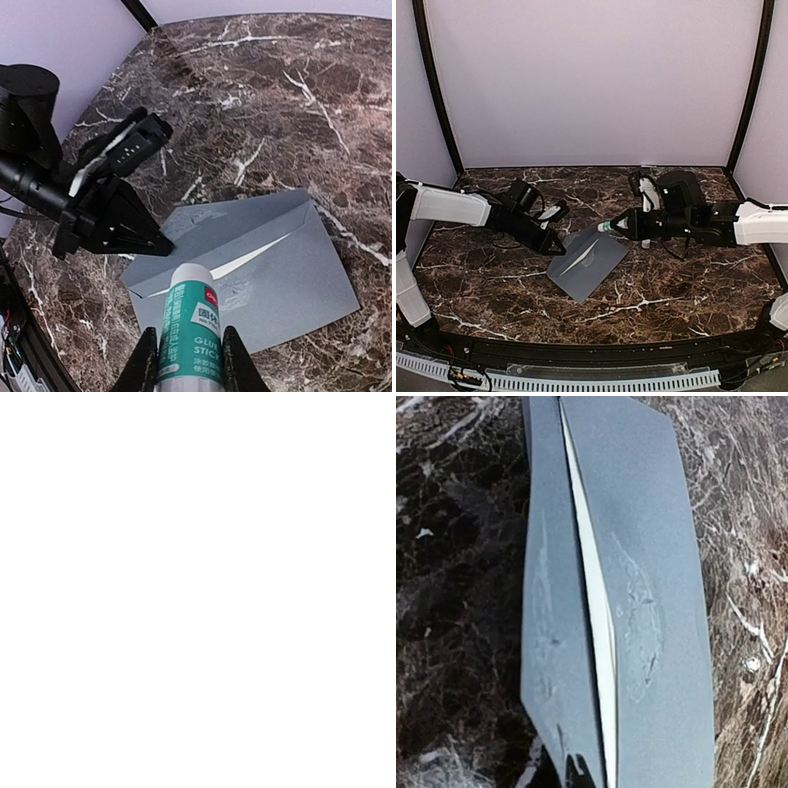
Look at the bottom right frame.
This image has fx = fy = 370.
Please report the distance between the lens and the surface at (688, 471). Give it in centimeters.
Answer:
The surface at (688, 471) sits about 20.4 centimeters away.
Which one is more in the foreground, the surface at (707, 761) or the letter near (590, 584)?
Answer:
The closer one is the letter near (590, 584).
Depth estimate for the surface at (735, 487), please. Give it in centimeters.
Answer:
23.0 centimeters from the camera.
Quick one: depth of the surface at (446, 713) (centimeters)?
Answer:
Looks like 12.0 centimeters.
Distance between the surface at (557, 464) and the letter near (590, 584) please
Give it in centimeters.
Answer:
Roughly 4.5 centimeters.
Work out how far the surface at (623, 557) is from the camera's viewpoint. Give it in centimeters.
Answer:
Depth: 14.6 centimeters.
